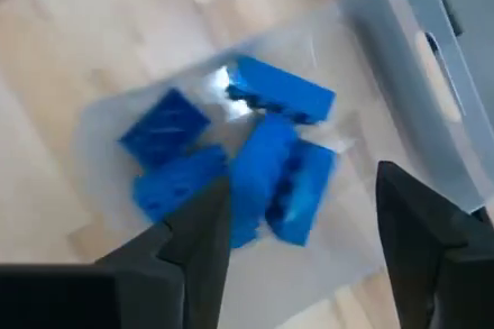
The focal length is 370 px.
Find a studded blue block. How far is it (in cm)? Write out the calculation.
Position in the image: (168, 184)
Edge pixels: (138, 203), (226, 161)
Size in pixels = sqrt((226 - 138)^2 + (203 - 161)^2) = 98 px
Physical size: about 5.4 cm
Depth = focal length * physical size / size in pixels = 370 * 5.4 / 98 = 20.4 cm
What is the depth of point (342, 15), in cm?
25.3
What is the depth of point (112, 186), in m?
0.238
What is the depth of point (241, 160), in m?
0.202
